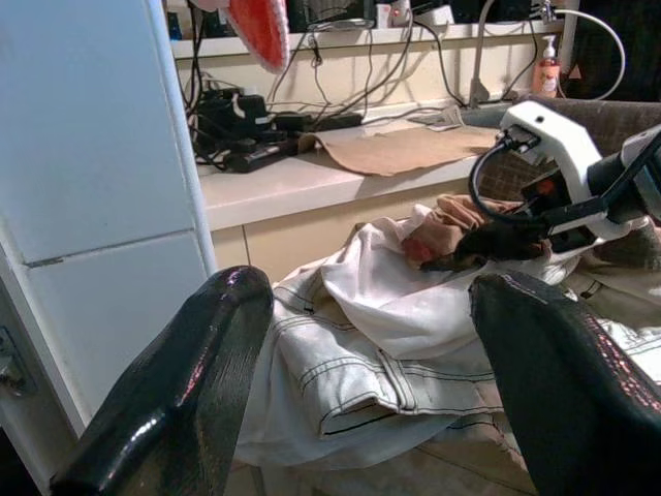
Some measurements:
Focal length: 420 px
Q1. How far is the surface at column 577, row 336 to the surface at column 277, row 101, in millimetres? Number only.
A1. 1165

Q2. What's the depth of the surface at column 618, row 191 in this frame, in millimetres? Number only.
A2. 267

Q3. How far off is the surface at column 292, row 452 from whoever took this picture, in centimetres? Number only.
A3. 31.2

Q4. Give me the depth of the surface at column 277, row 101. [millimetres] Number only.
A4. 1139

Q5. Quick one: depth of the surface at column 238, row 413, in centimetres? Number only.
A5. 8.1

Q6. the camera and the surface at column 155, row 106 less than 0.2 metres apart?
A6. no

